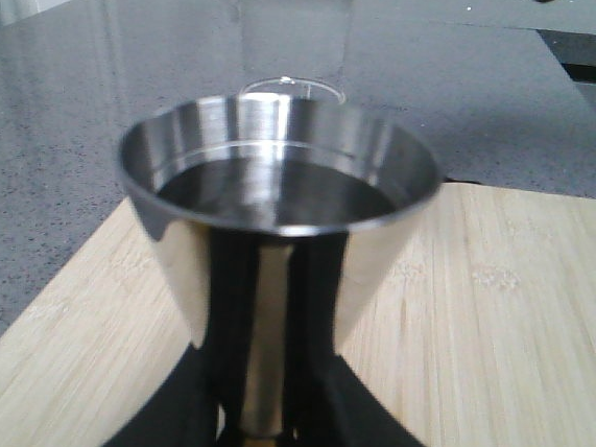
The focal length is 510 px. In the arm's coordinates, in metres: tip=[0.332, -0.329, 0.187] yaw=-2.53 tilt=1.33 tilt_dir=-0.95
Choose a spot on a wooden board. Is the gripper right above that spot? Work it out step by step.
Wooden board: at (472, 343)
Going straight down, the gripper lands at: (260, 369)
Gap right in the image ~ 0.082 m
Gap up in the image ~ 0.061 m
Image right, in the arm's axes = (cos(yaw), sin(yaw)) = (cos(-2.53), sin(-2.53)) = (-0.819, -0.574)
Image up, in the arm's axes = (-sin(yaw), cos(yaw)) = (0.574, -0.819)
Move = gap right * image right + gap up * image up = 0.082 * (-0.819, -0.574) + 0.061 * (0.574, -0.819) = (-0.032, -0.097) m
New position = tip + move = (0.332, -0.329) + (-0.032, -0.097) = (0.300, -0.426) m
Length of the move = sqrt((-0.032)**2 + (-0.097)**2) = 0.102 m
Lined up (within 0.02 m)? 0.102 >= 0.02, so no
